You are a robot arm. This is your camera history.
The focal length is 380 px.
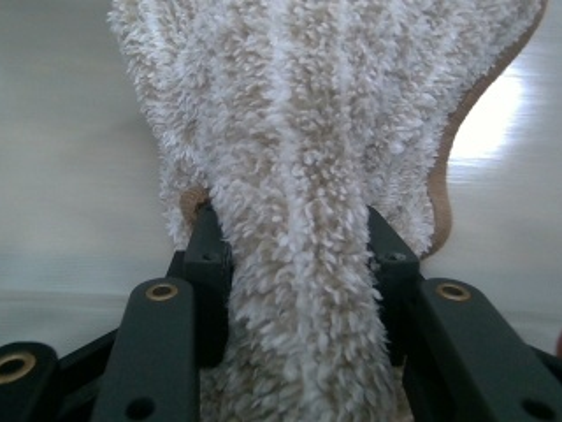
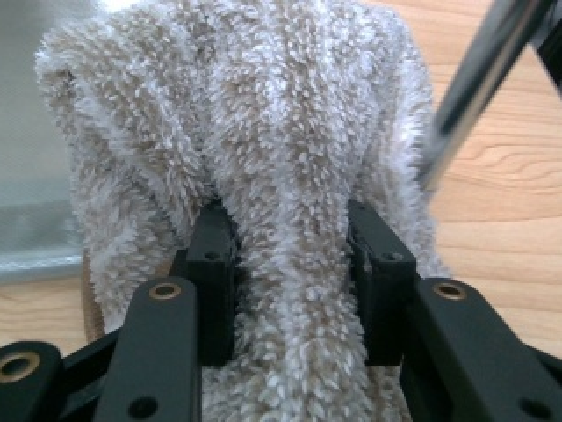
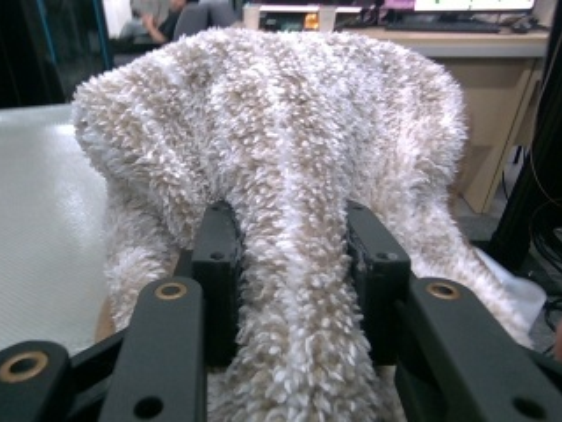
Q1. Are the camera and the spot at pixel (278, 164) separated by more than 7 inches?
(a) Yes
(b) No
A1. (b)

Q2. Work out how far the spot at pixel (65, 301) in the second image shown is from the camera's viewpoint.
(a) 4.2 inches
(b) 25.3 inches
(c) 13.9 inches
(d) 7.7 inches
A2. (a)

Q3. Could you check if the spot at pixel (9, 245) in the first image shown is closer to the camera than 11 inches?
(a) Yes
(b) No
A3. (a)

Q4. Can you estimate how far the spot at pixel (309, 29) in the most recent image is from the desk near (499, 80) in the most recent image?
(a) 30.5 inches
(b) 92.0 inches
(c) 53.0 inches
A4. (a)

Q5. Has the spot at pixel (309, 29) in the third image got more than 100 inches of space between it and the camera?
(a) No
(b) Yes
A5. (a)

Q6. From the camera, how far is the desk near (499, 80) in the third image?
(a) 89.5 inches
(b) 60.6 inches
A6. (b)

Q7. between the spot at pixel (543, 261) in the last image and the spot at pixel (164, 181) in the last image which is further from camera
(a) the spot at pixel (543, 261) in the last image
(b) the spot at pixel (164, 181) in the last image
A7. (a)

